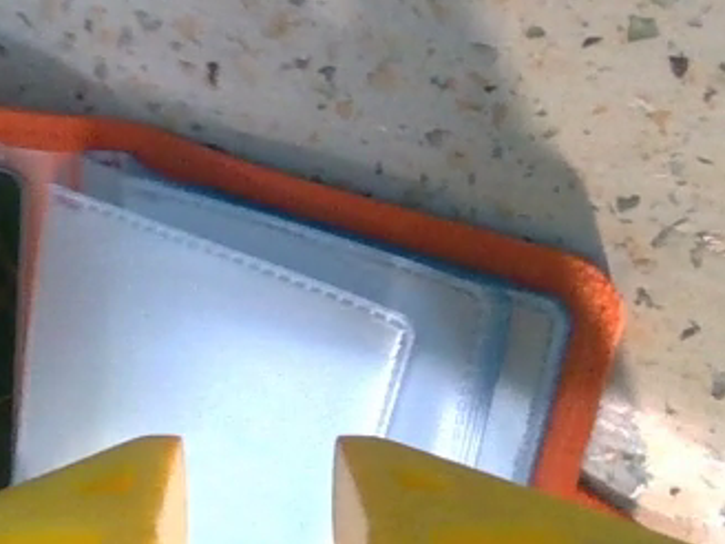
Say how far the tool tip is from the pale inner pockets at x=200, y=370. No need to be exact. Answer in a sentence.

The separation between the fingertips and the pale inner pockets at x=200, y=370 measures 29 mm.

